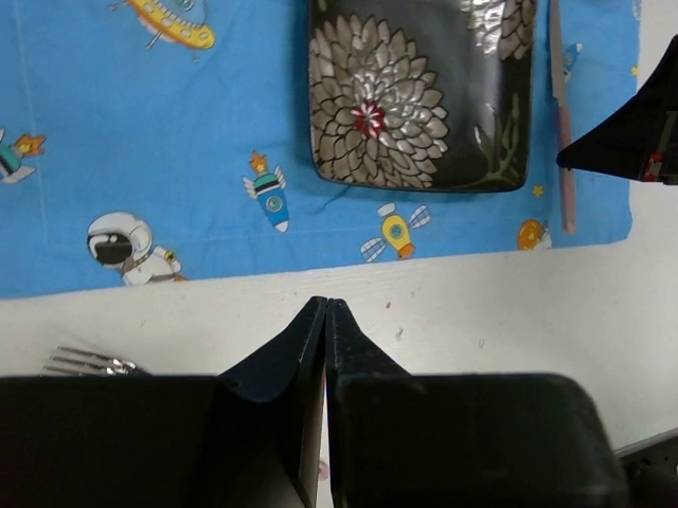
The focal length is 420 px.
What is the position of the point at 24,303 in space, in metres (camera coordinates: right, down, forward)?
(-0.186, 0.025, 0.240)

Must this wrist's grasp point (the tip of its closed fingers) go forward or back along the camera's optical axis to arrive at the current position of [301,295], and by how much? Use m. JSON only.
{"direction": "forward", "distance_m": 0.159}

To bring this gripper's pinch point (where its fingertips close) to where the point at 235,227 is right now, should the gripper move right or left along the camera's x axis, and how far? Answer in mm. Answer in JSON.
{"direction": "left", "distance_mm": 67}

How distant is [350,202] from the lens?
314 millimetres

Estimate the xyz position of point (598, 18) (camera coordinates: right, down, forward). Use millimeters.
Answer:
(247, -233, 396)

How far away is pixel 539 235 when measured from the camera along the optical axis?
39.7cm

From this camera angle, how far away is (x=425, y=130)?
32.5cm

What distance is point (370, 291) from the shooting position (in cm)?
33.1

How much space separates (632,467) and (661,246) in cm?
26.2

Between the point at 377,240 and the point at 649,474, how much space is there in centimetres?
44.8

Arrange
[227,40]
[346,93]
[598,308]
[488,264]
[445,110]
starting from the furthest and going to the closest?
[598,308] > [488,264] > [445,110] > [346,93] > [227,40]

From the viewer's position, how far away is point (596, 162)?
1.134 feet

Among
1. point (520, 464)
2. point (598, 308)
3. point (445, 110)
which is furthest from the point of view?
point (598, 308)

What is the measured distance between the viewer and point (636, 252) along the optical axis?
1.506 feet

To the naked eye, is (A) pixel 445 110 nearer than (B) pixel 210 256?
No

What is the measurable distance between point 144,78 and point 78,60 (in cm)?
3.5

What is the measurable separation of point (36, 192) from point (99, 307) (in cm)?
7.6

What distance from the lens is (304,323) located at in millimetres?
113

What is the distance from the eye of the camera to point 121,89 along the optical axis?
0.808ft

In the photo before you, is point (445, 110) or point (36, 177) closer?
point (36, 177)

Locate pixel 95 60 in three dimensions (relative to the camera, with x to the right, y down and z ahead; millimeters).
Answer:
(-144, -117, 240)

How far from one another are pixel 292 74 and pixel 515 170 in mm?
195

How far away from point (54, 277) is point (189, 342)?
8.9 cm

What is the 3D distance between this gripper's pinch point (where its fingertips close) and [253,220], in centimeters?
15.5

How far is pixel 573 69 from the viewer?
39.0 centimetres

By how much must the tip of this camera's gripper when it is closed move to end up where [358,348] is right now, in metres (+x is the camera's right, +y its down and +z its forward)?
(0.010, 0.004, -0.054)

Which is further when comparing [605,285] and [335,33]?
[605,285]
